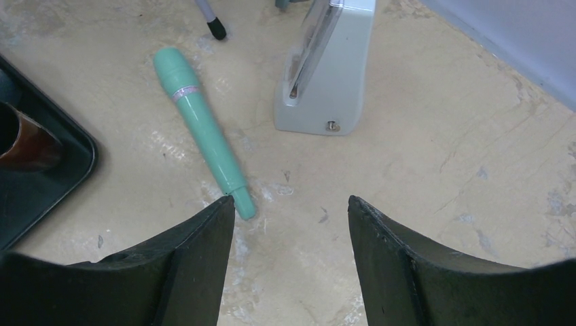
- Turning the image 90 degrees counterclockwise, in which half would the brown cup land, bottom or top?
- Bottom.
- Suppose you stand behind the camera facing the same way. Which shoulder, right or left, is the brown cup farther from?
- Right.
